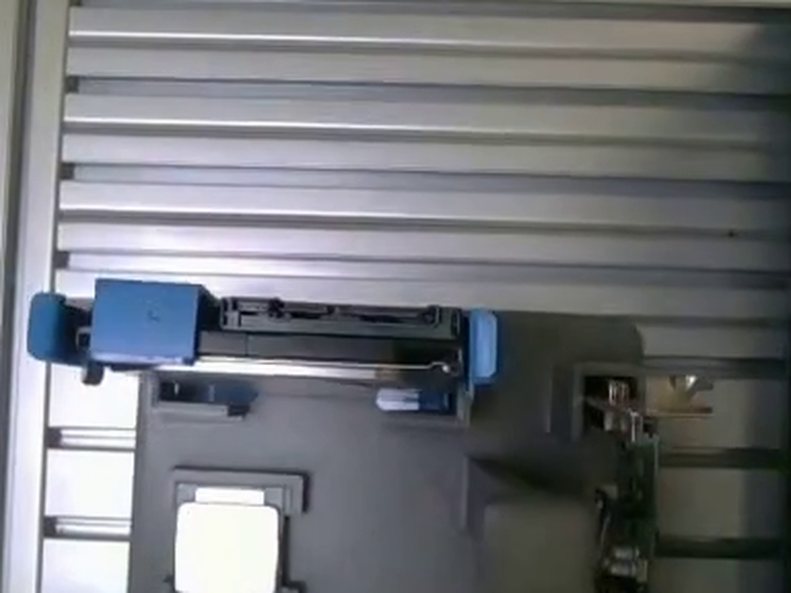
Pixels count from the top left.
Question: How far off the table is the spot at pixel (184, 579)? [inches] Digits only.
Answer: 0.9

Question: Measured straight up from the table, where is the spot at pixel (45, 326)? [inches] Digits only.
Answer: 6.6

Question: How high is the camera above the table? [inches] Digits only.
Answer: 14.2

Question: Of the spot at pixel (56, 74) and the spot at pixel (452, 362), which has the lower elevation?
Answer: spot at pixel (56, 74)

